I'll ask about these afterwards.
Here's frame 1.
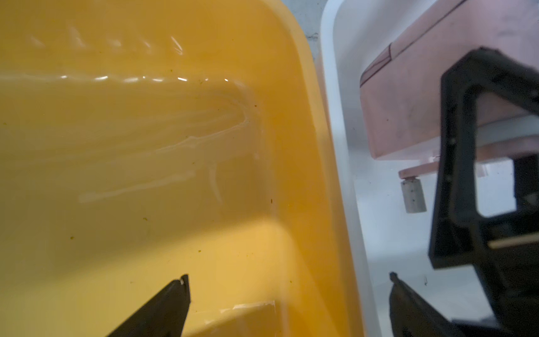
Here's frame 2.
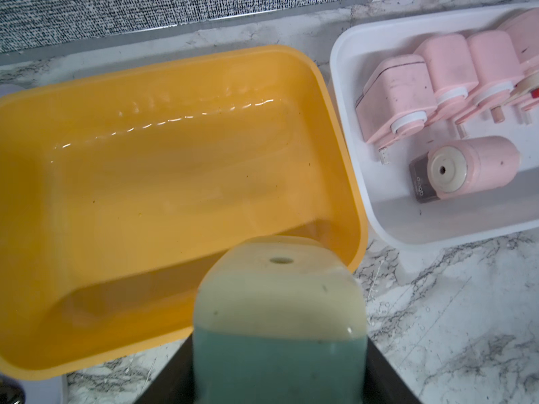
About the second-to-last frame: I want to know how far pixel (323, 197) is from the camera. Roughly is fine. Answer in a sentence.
The distance between the lens and pixel (323, 197) is 10 cm.
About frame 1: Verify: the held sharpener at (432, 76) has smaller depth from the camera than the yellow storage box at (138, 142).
yes
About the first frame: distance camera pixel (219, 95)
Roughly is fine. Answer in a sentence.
The distance between the lens and pixel (219, 95) is 16 cm.
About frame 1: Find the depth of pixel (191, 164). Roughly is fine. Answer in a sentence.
The picture puts pixel (191, 164) at a depth of 15 cm.
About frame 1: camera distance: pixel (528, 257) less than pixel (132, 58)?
yes
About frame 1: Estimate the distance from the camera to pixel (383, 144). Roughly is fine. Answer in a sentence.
Pixel (383, 144) is at a depth of 14 cm.
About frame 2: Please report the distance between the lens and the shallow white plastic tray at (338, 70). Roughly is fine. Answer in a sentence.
The distance from the camera to the shallow white plastic tray at (338, 70) comes out to 26 cm.
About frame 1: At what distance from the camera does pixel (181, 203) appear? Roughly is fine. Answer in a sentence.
Pixel (181, 203) has a depth from the camera of 15 cm.
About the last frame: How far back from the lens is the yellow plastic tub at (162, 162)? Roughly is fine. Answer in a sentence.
The camera sees the yellow plastic tub at (162, 162) at a depth of 29 cm.
